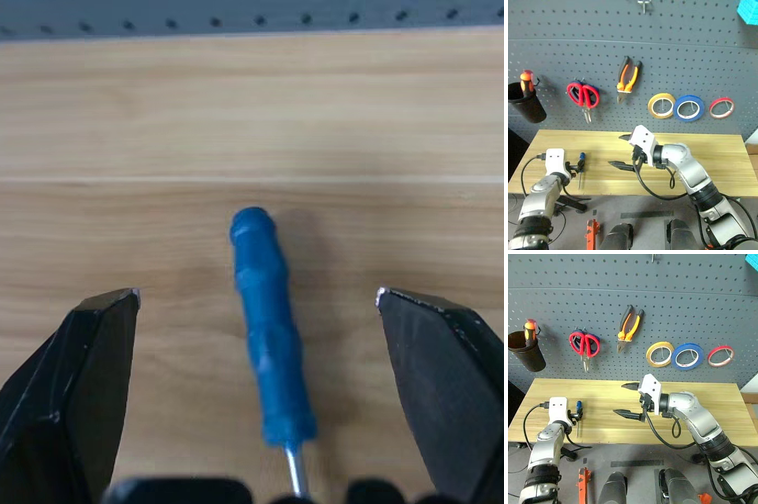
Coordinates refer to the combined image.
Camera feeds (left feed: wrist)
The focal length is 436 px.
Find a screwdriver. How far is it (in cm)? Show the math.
Location: (271, 342)
Opposite edges: (250, 358), (303, 348)
Span in pixels = sqrt((303 - 250)^2 + (358 - 348)^2) = 54 px
Real span: about 1.7 cm
Distance from the camera = focal length * real span / span in pixels = 436 * 1.7 / 54 = 13.7 cm
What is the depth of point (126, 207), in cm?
17.5
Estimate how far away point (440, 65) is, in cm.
19.0
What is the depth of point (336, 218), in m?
0.16
